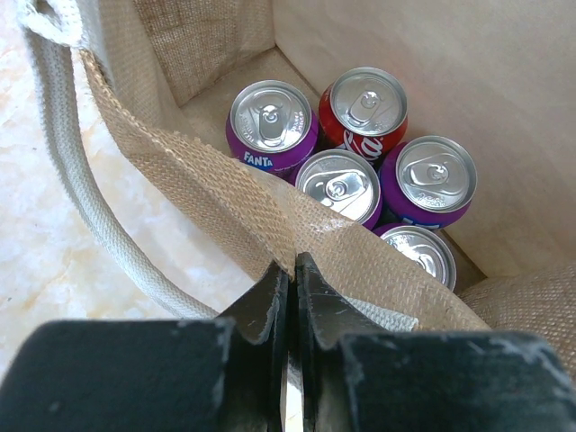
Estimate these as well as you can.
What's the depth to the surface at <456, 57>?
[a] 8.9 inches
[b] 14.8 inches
a
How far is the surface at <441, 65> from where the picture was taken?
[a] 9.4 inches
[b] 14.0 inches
a
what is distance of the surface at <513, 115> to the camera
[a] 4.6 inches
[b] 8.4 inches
b
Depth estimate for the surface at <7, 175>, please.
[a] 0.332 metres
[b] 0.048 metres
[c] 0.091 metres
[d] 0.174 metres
a
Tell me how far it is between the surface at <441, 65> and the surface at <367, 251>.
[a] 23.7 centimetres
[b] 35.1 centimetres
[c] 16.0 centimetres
c
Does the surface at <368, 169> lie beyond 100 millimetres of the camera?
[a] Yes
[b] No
a
